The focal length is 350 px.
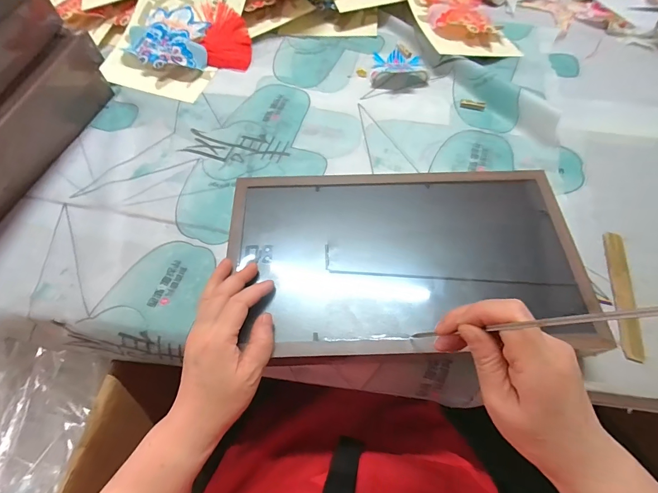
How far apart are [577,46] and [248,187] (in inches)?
24.28

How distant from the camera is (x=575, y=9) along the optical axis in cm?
66.0

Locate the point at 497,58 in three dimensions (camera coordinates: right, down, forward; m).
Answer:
(0.280, -0.313, 0.575)

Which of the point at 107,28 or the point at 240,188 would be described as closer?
the point at 240,188

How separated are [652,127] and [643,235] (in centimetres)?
21.3

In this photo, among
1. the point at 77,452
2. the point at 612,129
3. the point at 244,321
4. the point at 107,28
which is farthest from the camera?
the point at 107,28

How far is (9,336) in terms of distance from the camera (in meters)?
0.377

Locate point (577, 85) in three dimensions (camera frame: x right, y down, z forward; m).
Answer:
(0.391, -0.255, 0.546)

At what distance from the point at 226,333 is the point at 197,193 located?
0.228m

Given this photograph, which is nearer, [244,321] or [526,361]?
[526,361]

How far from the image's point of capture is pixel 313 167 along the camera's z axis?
1.516ft

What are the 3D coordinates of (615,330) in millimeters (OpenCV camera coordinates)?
(293, 86, 354)

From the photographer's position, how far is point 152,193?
44.5 cm

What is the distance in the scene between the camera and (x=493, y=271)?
1.156 feet

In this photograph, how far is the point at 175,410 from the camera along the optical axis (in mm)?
284

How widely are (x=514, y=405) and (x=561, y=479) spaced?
0.176ft

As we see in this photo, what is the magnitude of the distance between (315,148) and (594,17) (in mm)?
603

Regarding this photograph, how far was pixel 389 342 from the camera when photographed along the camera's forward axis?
30.0cm

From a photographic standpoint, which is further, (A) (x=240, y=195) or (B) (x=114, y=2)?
(B) (x=114, y=2)

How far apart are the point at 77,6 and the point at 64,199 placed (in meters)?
0.405

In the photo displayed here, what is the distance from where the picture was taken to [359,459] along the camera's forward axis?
40.2 centimetres

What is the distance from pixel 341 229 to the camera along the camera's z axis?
37.9 cm

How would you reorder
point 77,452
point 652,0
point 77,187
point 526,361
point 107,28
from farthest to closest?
point 652,0 > point 107,28 > point 77,187 > point 77,452 > point 526,361
